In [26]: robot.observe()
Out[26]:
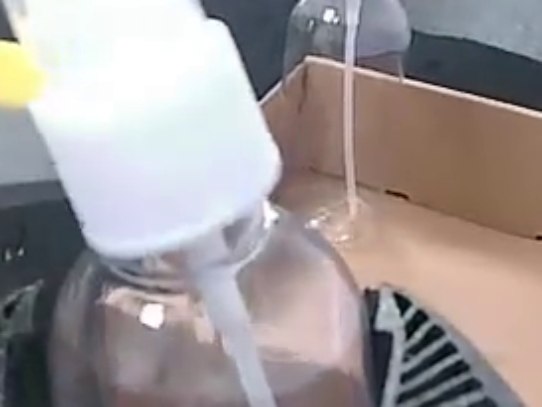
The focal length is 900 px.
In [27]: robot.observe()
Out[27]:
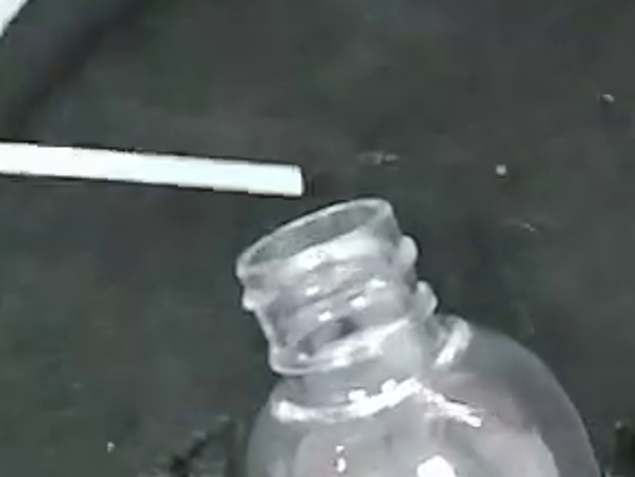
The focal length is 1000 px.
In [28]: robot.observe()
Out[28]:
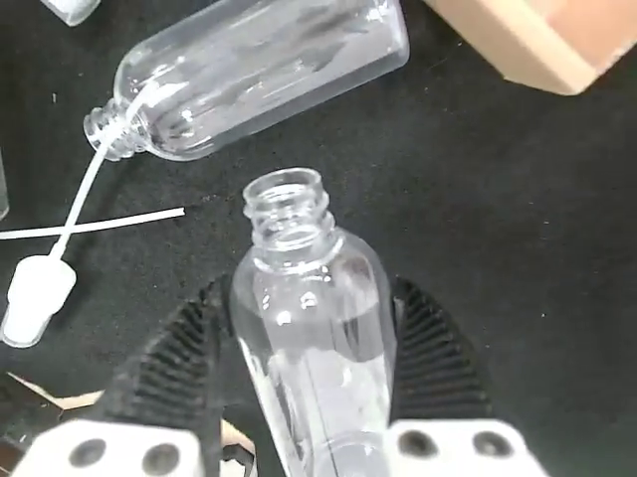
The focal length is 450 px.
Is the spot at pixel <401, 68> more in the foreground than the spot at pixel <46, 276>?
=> Yes.
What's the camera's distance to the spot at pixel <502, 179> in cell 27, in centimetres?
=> 13.4 cm or so.
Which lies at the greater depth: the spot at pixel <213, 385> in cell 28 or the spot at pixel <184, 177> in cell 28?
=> The spot at pixel <184, 177> in cell 28 lies farther out.
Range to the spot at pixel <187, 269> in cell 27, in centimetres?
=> 13.7 cm or so.
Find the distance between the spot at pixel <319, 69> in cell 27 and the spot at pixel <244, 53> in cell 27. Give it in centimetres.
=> ~1.0 cm
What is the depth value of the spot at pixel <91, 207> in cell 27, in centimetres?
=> About 13.6 cm from the camera.
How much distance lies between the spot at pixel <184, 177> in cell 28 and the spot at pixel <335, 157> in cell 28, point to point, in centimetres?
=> About 6.5 cm apart.
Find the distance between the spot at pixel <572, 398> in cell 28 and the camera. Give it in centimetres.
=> It's 23.6 cm away.
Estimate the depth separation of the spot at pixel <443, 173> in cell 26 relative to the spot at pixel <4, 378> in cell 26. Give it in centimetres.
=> It's 23.0 cm farther away.
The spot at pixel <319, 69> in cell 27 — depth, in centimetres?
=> Roughly 13.2 cm.
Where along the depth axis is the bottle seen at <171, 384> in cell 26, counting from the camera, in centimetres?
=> Depth: 11.1 cm.
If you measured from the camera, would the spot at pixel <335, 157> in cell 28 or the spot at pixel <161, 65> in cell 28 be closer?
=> That would be the spot at pixel <161, 65> in cell 28.
